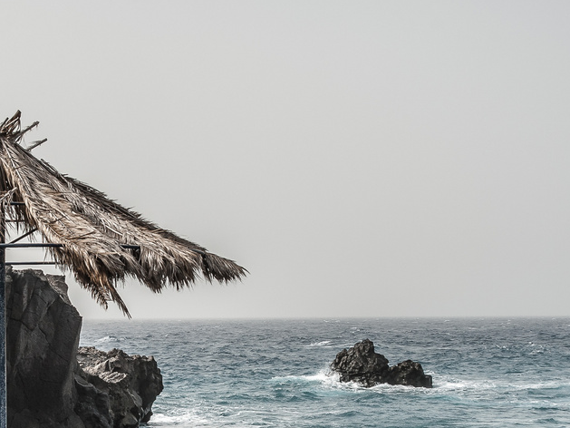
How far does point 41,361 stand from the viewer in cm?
1876

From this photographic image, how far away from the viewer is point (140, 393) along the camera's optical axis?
25.0 metres

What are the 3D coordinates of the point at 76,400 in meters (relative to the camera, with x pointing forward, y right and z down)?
(19.79, -5.58, 4.99)

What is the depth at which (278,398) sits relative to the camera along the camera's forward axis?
30521mm

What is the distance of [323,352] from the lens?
6472 centimetres

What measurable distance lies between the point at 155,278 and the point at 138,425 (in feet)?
57.0

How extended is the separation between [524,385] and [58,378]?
912 inches

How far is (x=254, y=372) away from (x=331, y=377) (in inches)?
231

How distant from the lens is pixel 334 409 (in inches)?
1057

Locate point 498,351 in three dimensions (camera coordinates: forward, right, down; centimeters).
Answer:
(6105, 1640, 1086)

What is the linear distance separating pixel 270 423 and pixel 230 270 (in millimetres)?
17131

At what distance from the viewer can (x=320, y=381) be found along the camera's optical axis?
126 feet

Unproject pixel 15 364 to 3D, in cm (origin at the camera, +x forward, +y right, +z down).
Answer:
(1824, -666, 371)

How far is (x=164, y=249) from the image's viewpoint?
719 centimetres

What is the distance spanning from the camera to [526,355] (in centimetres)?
5554

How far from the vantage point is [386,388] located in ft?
113

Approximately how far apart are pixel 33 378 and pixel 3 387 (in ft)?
38.1
